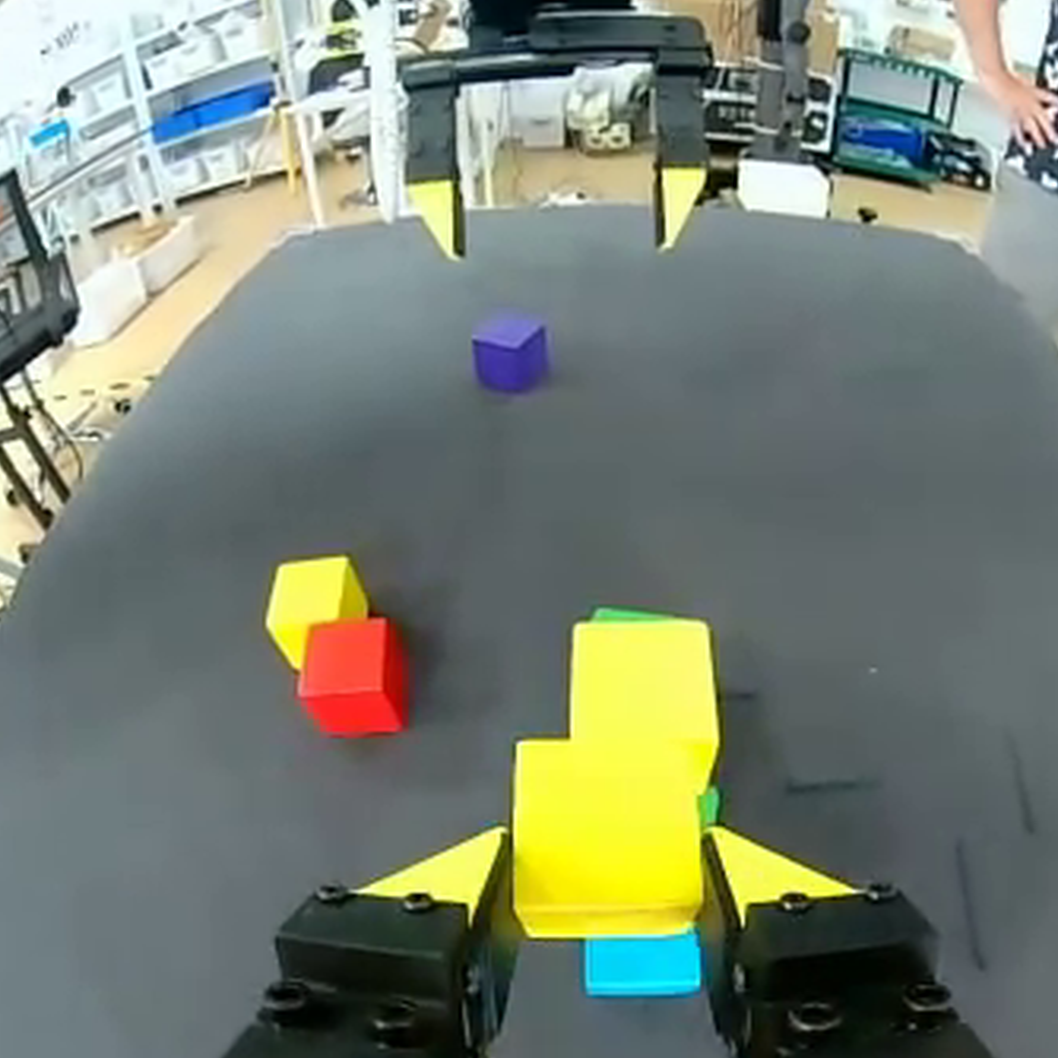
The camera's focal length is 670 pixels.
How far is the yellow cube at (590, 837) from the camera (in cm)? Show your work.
Actual size: about 2.9 cm
Edge pixels: (514, 837), (698, 837)
Size in pixels = 698 - 514 = 184 px
Depth = focal length * actual size / size in pixels = 670 * 2.9 / 184 = 10.6 cm
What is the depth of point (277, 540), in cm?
28.2
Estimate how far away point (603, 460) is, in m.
0.32
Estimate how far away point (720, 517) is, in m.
0.29
